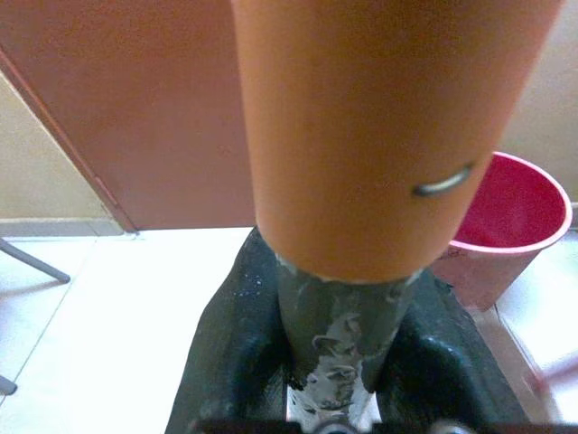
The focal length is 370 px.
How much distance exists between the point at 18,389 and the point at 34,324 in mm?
164

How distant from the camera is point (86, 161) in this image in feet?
3.188

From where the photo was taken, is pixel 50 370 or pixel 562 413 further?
pixel 50 370

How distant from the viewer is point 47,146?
95.4 centimetres

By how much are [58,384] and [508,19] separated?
107.6 cm

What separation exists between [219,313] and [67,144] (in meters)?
1.032

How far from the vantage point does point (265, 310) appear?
0.201 feet

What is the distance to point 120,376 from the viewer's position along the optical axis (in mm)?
845

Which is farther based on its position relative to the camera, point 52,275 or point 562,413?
point 52,275

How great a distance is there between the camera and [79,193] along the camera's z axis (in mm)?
1094

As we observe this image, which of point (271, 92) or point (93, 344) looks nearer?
point (271, 92)

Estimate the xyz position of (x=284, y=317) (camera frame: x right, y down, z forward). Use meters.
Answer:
(-0.001, 0.017, 0.062)

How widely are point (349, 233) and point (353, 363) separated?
24mm

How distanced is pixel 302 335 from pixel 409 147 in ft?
0.113

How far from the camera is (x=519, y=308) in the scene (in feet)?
2.600

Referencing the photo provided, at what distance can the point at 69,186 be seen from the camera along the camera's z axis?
107.0 cm

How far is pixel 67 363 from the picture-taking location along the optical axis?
883mm

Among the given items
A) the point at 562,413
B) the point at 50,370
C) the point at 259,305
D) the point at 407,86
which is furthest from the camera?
the point at 50,370

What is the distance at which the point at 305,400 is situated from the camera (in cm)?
7.3

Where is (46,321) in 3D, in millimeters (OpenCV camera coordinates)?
(-646, 277, 962)

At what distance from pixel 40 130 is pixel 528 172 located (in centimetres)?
112.8

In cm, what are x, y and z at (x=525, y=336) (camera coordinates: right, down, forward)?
(48.0, 24.9, 75.5)

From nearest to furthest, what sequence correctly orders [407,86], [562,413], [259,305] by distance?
[407,86] → [259,305] → [562,413]
